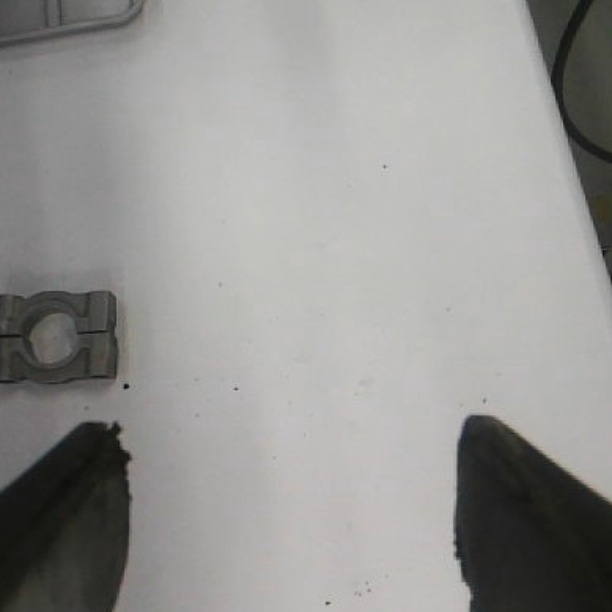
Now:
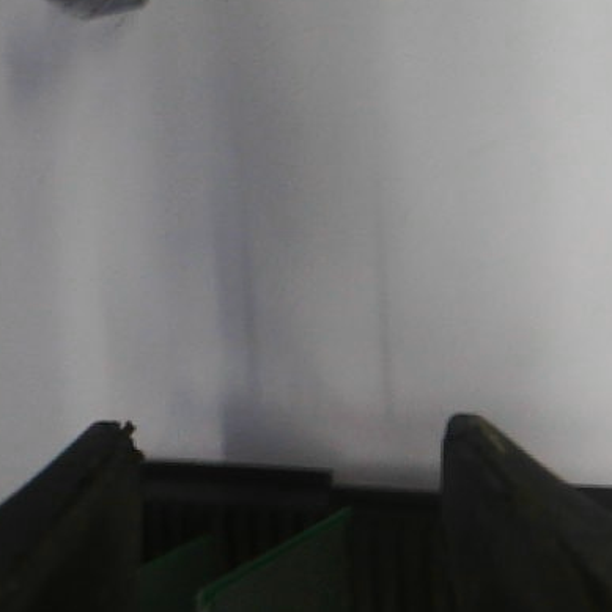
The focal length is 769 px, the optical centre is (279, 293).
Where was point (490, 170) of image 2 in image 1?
[149, 601]
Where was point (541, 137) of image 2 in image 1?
[193, 565]
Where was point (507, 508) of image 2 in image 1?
on the gripper
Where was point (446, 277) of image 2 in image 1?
out of view
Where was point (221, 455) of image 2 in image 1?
out of view
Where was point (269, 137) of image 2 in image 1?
out of view
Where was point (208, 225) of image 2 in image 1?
out of view
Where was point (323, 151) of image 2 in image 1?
out of view
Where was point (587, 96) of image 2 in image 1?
[229, 525]
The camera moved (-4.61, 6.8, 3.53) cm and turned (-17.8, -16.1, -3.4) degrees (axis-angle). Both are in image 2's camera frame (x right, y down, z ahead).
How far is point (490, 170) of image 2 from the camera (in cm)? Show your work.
Match in image 1: (149, 601)
Lens distortion: small
With the camera's turn undone = (149, 601) rotated by (17.8, 16.1, 3.4) degrees = (360, 343)
Shift in y = 343 - 170 = 173 px
Pixels from centre = 343 - 293 = 50 px
Depth = (focal length * move down - pixels from centre * move ahead) / shift = (769 * 6.8 - 50 * 3.53) / 173 = (5229.2 - 176.5) / 173 = 5052.7 / 173 = 29.2 cm
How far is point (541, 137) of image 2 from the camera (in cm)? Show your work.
Match in image 1: (193, 565)
Lens distortion: small
With the camera's turn undone = (193, 565) rotated by (17.8, 16.1, 3.4) degrees = (403, 316)
Shift in y = 316 - 137 = 179 px
Pixels from centre = 316 - 293 = 23 px
Depth = (focal length * move down - pixels from centre * move ahead) / shift = (769 * 6.8 - 23 * 3.53) / 179 = (5229.2 - 81.19) / 179 = 5148.01 / 179 = 28.8 cm
